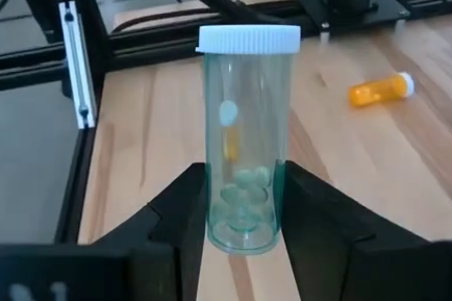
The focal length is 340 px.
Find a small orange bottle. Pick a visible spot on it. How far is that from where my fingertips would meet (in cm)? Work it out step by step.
Where the fingertips would meet: at (241, 176), depth ≈ 10.9 cm
Small orange bottle: at (379, 90), depth ≈ 36.2 cm
Forward = object depth - fingertip depth = 36.2 - 10.9 = 25.3 cm
Right of the fingertips ≈ 17.4 cm
Down from the fingertips ≈ -5.0 cm
Distance = √(forward² + right² + down²) = √(25.3² + 17.4² + (-5.0)²) = 31.1 cm
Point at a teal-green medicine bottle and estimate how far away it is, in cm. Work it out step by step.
Pixel: (247, 139)
Edge pixels: (247, 25), (247, 254)
Apparent size = 254 - 25 = 229 px
True size ≈ 6.3 cm
Distance = focal length · true size / apparent size = 340 · 6.3 / 229 = 9.4 cm
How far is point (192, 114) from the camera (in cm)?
39.3
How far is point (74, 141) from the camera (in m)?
0.383
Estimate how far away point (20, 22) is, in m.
2.458
